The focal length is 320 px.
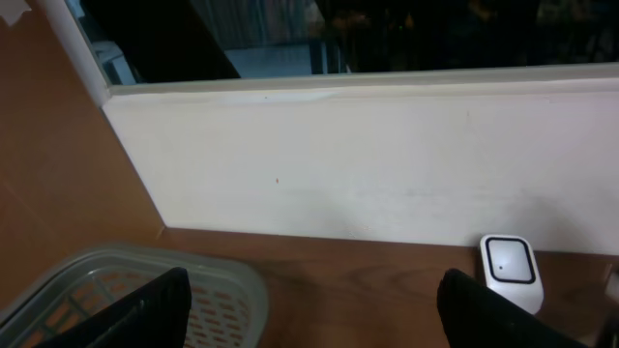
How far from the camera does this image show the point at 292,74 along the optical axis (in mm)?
585

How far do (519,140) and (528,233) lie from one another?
0.234 m

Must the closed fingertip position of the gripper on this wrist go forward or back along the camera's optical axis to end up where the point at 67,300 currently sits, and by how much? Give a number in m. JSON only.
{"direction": "forward", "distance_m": 0.306}

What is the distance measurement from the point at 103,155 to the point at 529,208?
86.6cm

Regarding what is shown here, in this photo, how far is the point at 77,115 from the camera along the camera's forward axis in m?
0.589

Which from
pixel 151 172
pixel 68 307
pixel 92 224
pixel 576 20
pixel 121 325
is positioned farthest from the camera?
pixel 151 172

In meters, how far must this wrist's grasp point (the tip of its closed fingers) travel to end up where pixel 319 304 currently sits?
0.573

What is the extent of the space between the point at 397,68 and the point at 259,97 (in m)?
0.252

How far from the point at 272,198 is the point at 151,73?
35.9 cm

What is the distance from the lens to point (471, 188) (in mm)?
607

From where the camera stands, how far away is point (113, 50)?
0.612 metres

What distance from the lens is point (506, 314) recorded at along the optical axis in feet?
0.215

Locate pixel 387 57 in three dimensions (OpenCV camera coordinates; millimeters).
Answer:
(131, -203, 544)

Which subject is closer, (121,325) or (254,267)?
(121,325)

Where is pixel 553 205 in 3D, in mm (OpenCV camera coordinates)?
(463, 59, 596)

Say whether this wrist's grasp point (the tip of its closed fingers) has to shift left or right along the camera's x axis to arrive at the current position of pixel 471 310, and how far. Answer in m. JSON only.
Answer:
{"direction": "right", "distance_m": 0.040}

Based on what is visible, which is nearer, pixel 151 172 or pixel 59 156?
pixel 59 156

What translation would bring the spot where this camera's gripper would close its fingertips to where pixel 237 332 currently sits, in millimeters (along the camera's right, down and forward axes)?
(-99, 178, 324)

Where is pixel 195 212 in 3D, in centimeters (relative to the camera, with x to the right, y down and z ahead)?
(-29.3, 9.5, 79.2)

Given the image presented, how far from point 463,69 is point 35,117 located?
72.8cm

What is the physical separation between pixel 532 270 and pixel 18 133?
89.2cm

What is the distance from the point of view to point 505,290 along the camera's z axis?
1.776ft

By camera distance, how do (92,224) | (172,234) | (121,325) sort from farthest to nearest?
(172,234), (92,224), (121,325)

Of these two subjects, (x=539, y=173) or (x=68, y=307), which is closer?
(x=68, y=307)

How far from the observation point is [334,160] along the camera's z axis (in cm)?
62.5

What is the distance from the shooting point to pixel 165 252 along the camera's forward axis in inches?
15.60

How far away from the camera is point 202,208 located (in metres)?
0.780
